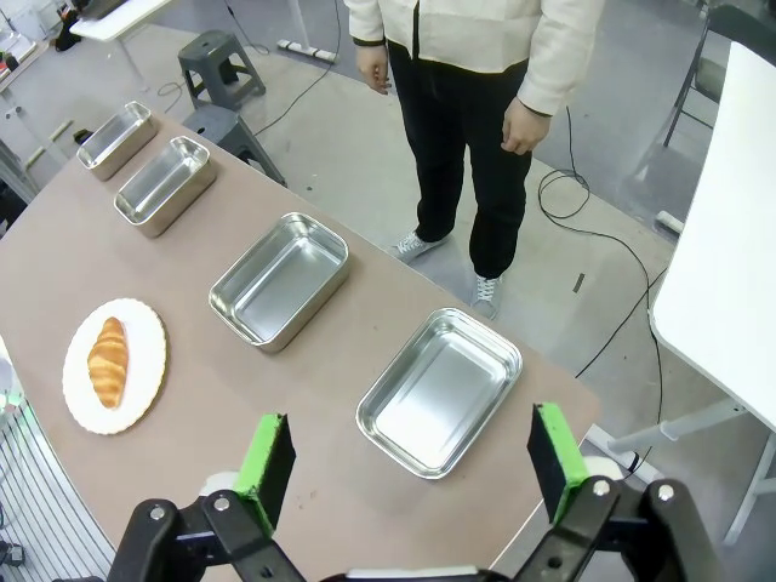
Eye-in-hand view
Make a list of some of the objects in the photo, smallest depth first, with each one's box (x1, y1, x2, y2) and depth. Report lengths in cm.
- rectangular metal tray: [356, 308, 523, 479]; 53.1 cm
- white table: [609, 44, 776, 544]; 54.0 cm
- croissant: [87, 318, 129, 409]; 56.0 cm
- white plate: [63, 298, 167, 434]; 60.2 cm
- rectangular metal tray: [209, 213, 349, 352]; 62.4 cm
- rectangular metal tray: [114, 137, 216, 238]; 73.4 cm
- rectangular metal tray: [76, 102, 158, 181]; 83.5 cm
- gray plastic stool: [183, 104, 286, 187]; 146.2 cm
- gray plastic stool: [178, 30, 266, 110]; 175.1 cm
- white table: [278, 0, 338, 64]; 233.8 cm
- black cable: [156, 81, 183, 113]; 244.6 cm

